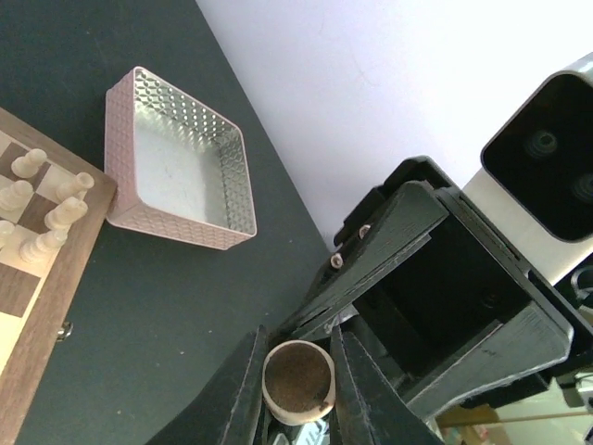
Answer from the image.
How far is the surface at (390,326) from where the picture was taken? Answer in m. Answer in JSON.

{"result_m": 0.16}

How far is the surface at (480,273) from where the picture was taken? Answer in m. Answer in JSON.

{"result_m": 0.13}

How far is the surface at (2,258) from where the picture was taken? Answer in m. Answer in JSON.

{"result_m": 0.24}

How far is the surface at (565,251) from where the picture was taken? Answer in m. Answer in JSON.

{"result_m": 0.13}

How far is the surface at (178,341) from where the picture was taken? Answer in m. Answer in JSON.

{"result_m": 0.36}

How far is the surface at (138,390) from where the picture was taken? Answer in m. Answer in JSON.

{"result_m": 0.31}

